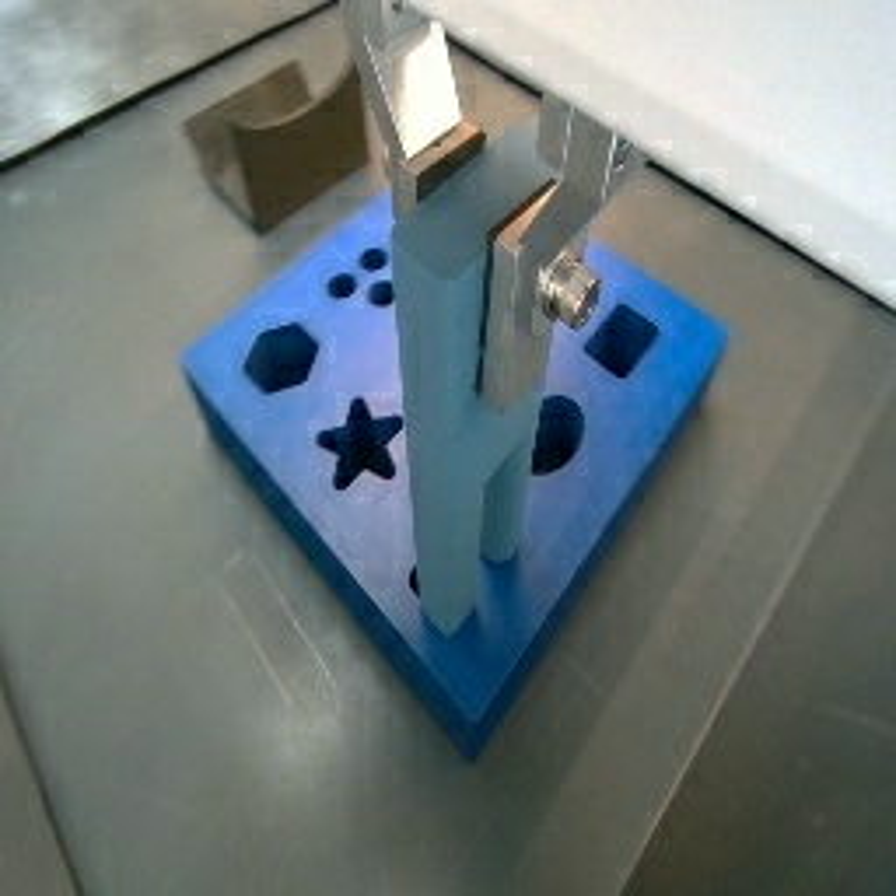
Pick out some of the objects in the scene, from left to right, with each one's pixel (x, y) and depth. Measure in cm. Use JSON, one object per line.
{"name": "brown curved block", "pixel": [271, 148], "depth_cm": 42.4}
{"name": "blue shape sorter board", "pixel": [295, 358], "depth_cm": 34.7}

